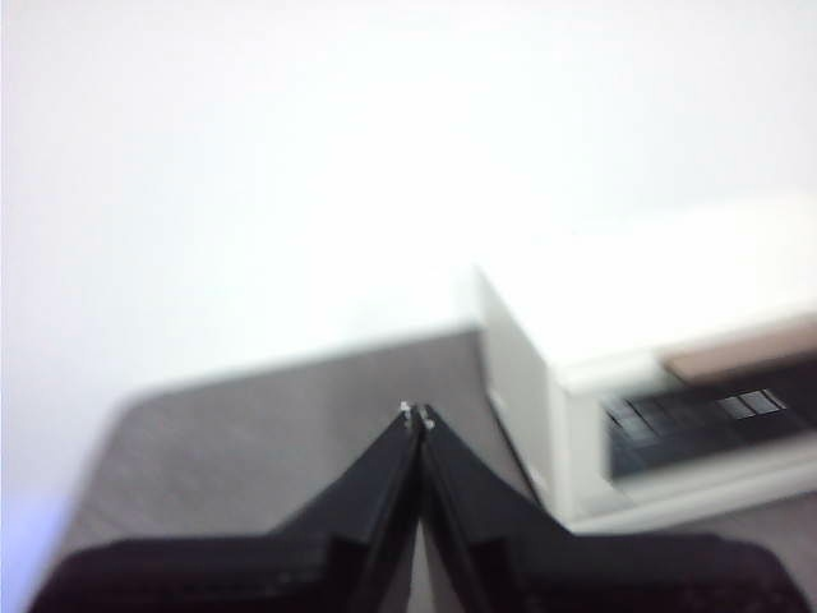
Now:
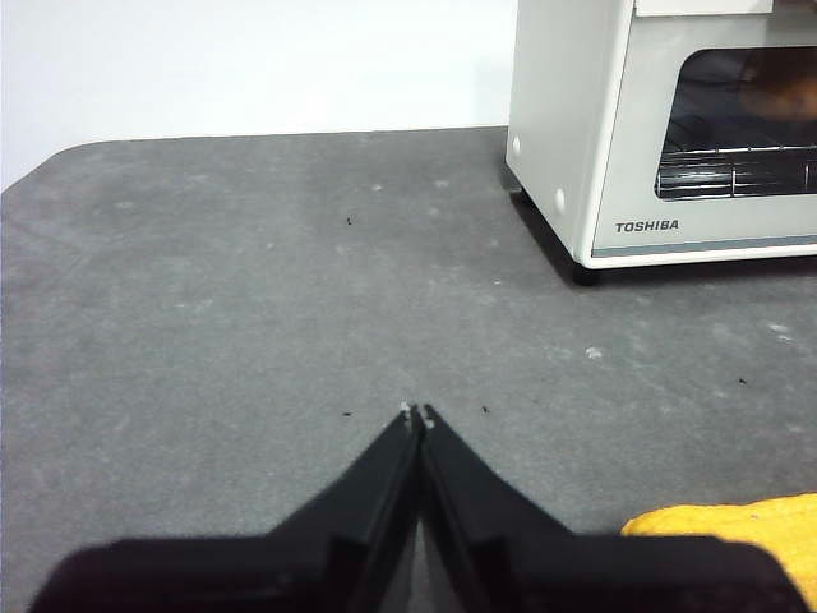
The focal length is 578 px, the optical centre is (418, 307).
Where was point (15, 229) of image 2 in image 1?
[108, 523]
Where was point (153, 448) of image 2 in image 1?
out of view
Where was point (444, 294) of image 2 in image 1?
hidden
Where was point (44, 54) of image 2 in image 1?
[102, 338]
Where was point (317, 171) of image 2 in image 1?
[339, 412]
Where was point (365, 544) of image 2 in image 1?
on the gripper
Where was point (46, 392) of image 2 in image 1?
out of view
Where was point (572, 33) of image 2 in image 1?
[526, 370]
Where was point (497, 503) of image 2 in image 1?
on the gripper
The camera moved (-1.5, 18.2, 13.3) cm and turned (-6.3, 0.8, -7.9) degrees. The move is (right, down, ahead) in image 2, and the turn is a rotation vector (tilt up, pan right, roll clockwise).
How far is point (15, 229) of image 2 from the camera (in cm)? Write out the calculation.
Same point in image 1: (108, 523)
Lens distortion: small
Corrected for the turn = (108, 523) rotated by (6.3, -0.8, 7.9) degrees = (85, 411)
Parallax in y = 411 - 229 = 182 px
Pixels from centre = 411 - 307 = 104 px
Depth = (focal length × move down - pixels from centre × move ahead) / parallax = (578 × 18.2 - 104 × 13.3) / 182 = (10519.6 - 1383.2) / 182 = 9136.4 / 182 = 50.2 cm
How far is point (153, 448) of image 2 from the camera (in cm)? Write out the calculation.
Same point in image 1: out of view, so can't triangulate
Depth by eye ≈ 28.7 cm
